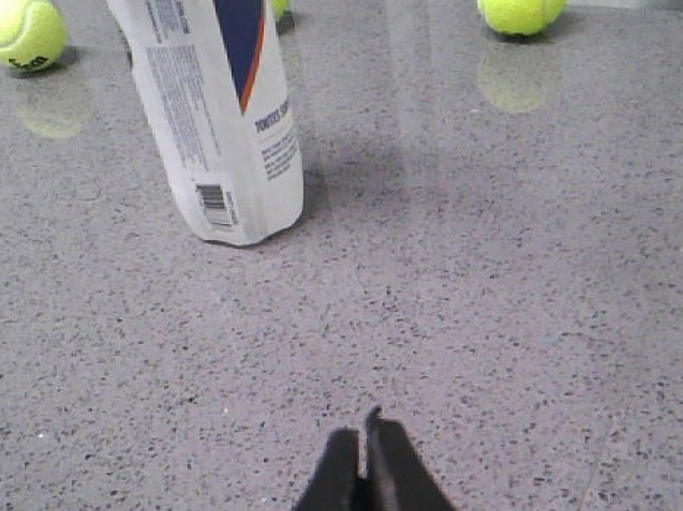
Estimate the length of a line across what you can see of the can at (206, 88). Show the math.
Actual span ≈ 6.9 cm
Edge pixels: (142, 103), (283, 71)
Span in the image = √((283 − 142)² + (103 − 71)²) = 145 px
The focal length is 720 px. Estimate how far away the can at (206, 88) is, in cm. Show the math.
Depth = focal length × actual span / span in the image = 720 × 6.9 / 145 = 34.3 cm
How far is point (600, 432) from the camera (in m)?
0.28
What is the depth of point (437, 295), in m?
0.35
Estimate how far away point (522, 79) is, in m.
0.51
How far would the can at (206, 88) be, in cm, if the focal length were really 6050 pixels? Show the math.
Depth = focal length × actual span / span in the image = 6050 × 6.9 / 145 = 287.9 cm
